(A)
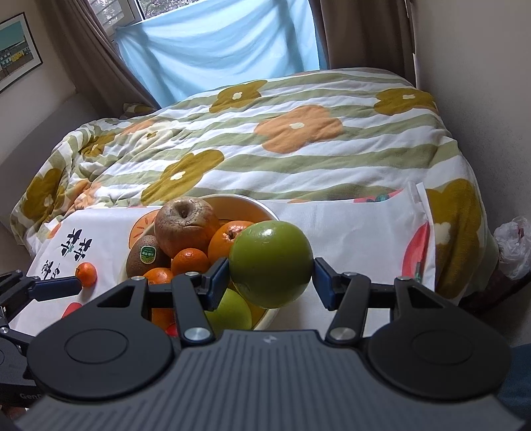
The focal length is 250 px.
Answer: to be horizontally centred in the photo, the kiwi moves right.
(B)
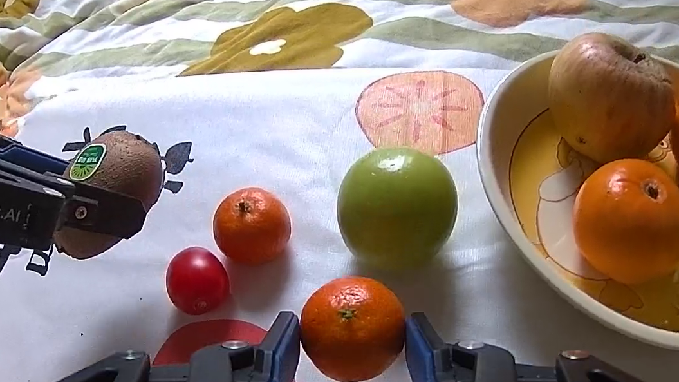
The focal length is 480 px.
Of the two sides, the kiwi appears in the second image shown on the left.
